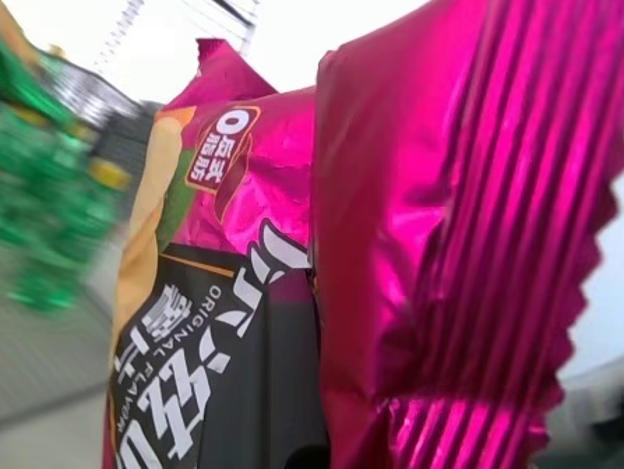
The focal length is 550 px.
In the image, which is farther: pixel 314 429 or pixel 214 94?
pixel 214 94

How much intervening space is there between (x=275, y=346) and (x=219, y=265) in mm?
56

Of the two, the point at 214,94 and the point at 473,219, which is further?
the point at 214,94

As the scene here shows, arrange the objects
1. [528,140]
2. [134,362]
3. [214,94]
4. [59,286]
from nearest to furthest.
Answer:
[528,140], [134,362], [214,94], [59,286]

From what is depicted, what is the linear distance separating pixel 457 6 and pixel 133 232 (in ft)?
0.420

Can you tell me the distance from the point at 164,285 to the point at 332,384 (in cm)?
8.6

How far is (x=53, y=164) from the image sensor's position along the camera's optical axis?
476mm

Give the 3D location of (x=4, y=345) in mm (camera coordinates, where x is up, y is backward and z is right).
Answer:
(-94, -440, -259)

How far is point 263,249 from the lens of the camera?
0.381 feet

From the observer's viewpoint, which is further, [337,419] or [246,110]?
[246,110]

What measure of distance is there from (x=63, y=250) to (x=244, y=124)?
0.411 meters

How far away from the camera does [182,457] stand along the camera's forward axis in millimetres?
109

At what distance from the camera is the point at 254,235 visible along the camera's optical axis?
120 mm

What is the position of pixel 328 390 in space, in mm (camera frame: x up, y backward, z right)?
(-19, -67, 2)

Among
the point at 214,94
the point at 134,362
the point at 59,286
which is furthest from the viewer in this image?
the point at 59,286

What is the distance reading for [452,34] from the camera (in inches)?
2.47

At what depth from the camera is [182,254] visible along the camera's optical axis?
140mm

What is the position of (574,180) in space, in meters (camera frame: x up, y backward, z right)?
(0.006, -0.060, 0.028)

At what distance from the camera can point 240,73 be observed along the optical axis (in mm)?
174

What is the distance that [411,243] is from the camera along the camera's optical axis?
0.062 metres

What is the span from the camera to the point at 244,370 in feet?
0.232

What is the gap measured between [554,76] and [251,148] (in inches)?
3.28
